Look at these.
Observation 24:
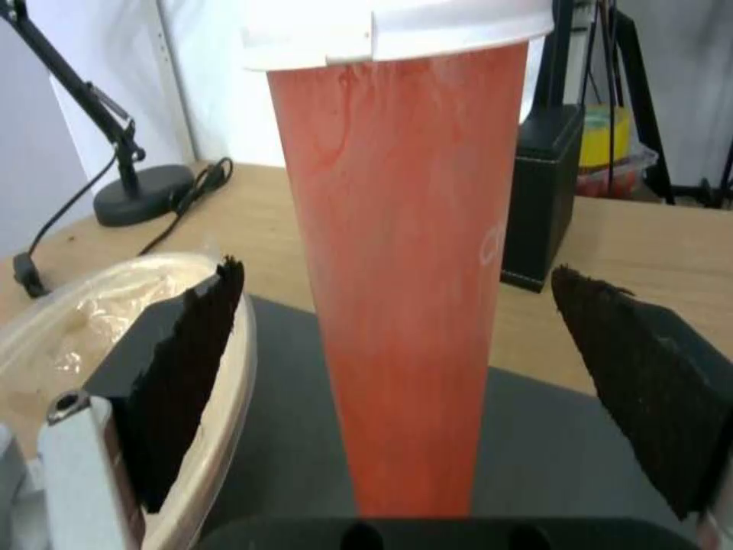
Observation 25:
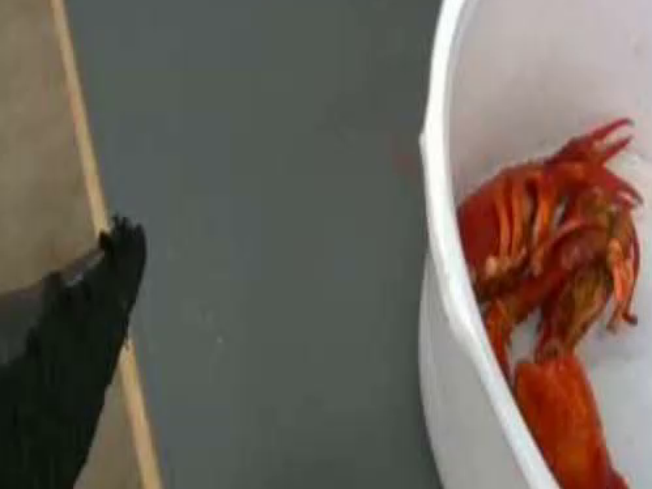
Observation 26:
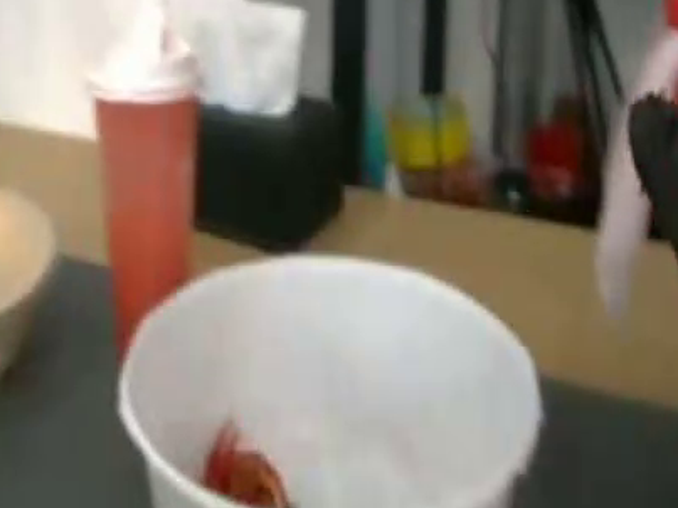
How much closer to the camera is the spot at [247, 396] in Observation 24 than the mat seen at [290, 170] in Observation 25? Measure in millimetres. 101 mm
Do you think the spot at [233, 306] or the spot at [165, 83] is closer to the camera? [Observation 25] the spot at [233, 306]
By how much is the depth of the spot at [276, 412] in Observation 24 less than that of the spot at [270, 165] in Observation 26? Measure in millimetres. 563 mm
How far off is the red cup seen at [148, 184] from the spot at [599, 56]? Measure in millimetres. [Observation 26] 2550 mm
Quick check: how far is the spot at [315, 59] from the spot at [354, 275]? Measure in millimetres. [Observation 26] 642 mm
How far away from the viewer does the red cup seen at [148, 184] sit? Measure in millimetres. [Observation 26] 584 mm
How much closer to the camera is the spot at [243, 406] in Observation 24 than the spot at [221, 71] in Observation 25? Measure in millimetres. 121 mm
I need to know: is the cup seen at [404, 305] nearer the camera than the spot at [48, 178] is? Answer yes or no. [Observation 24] yes
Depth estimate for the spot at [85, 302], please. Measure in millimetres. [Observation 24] 248 mm
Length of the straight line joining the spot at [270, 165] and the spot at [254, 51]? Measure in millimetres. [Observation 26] 119 mm
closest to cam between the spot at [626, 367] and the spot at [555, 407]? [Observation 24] the spot at [626, 367]
